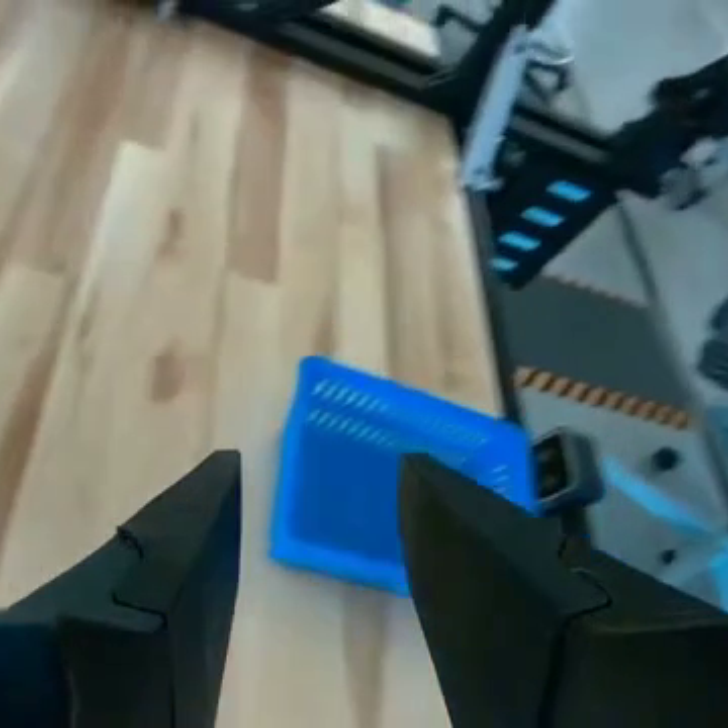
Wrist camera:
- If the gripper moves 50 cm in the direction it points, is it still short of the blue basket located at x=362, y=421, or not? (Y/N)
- N.
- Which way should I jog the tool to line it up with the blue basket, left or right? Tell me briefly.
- The blue basket? right.
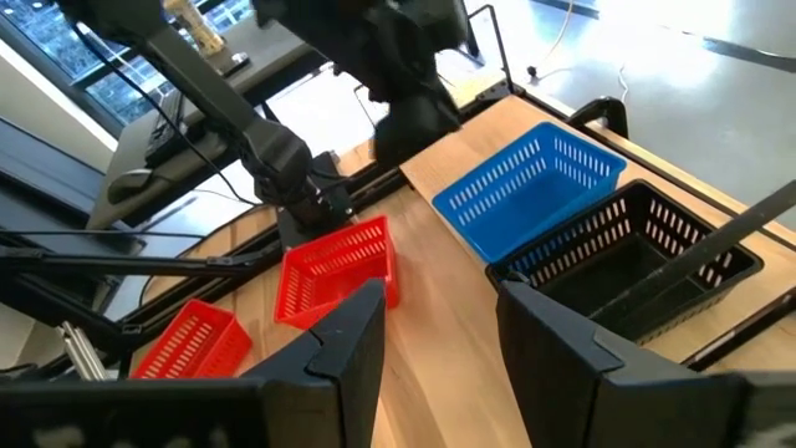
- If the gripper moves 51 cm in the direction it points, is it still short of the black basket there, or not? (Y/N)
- N.
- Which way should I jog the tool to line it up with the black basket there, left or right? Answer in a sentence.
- The black basket there? right.
